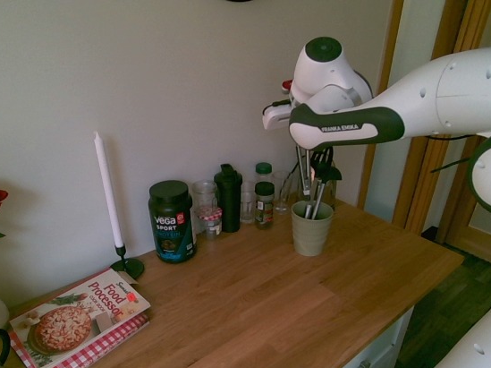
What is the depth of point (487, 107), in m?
0.427
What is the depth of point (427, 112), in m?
0.497
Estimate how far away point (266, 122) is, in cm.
86.9
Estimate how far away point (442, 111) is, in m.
0.477
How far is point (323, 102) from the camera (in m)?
0.676
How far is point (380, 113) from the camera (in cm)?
53.3
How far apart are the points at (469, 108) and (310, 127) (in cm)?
26.5
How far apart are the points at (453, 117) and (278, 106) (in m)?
0.422
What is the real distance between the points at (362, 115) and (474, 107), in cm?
15.3
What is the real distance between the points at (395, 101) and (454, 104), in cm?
8.2
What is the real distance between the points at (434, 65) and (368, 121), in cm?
10.8
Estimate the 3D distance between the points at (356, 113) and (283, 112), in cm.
28.8
